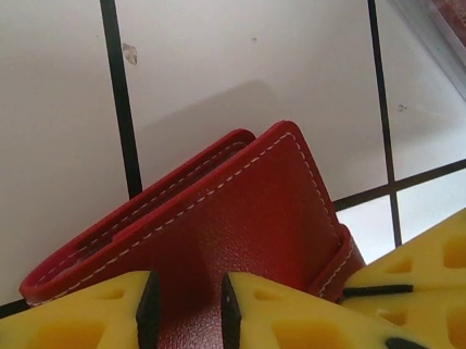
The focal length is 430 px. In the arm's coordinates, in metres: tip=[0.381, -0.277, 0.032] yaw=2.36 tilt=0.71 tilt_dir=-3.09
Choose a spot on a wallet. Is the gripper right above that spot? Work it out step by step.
Wallet: at (240, 209)
Going straight down, the gripper lands at: (182, 287)
Gap right in the image: about 0.016 m
Gap up in the image: about 0.017 m
Image right, in the arm's axes = (cos(yaw), sin(yaw)) = (cos(2.36), sin(2.36)) = (-0.710, 0.704)
Image up, in the arm's axes = (-sin(yaw), cos(yaw)) = (-0.704, -0.710)
Move = gap right * image right + gap up * image up = 0.016 * (-0.710, 0.704) + 0.017 * (-0.704, -0.710) = (-0.023, -0.001) m
Target = tip + move = (0.381, -0.277) + (-0.023, -0.001) = (0.358, -0.278) m
Distance to move = sqrt((-0.023)^2 + (-0.001)^2) = 0.023 m
Lined up (within 0.02 m)? 0.023 >= 0.02, so no
